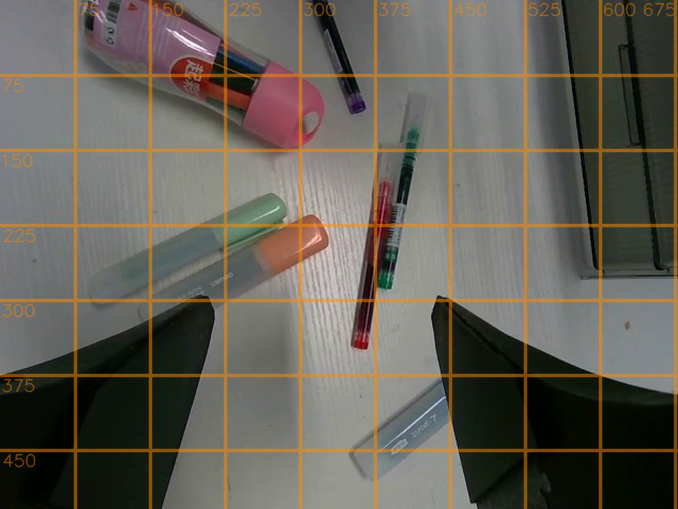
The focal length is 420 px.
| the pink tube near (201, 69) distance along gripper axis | 14.0cm |
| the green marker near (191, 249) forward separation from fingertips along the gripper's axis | 7.7cm |
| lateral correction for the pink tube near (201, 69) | left |
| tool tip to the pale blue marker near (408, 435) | 16.5cm |
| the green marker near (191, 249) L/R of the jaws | left |
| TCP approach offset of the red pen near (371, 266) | 9.0cm |
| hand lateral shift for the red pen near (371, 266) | right by 2.7cm |
